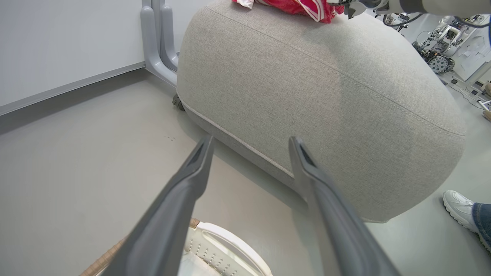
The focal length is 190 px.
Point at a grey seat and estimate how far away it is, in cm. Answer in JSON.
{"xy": [326, 96], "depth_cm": 30.1}
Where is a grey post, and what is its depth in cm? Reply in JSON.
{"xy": [157, 42], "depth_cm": 59.9}
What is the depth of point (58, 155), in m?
0.41
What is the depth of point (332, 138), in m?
0.32
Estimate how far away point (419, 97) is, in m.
0.28
